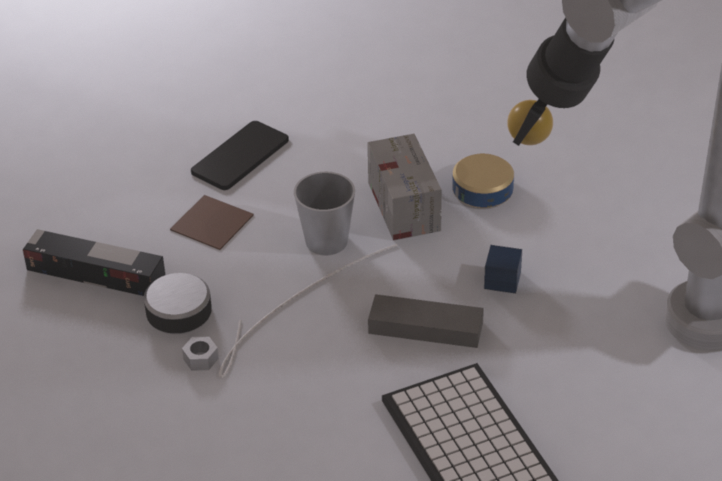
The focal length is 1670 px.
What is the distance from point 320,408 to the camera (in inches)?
79.78

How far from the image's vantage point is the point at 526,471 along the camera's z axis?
1924 millimetres

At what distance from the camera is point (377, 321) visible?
6.895ft

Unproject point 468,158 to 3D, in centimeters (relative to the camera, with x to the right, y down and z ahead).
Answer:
(15.1, -11.5, 232.4)

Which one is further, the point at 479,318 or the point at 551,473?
the point at 479,318

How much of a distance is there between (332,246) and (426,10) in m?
0.59

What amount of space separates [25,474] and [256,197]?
21.90 inches

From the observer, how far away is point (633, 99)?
2475mm

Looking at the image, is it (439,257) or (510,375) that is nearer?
(510,375)

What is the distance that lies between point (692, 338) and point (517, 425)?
0.26m

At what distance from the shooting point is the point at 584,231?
7.409ft

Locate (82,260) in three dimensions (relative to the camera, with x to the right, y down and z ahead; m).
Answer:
(-0.364, 0.026, 2.176)

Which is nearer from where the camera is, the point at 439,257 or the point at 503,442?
the point at 503,442

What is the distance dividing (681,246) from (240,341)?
22.14 inches

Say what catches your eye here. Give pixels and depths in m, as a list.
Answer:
- phone (239, 155): 2.382 m
- can (483, 180): 2.287 m

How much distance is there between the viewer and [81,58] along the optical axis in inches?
101.61

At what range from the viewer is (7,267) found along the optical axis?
222.6 cm

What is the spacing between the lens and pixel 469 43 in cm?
258.9
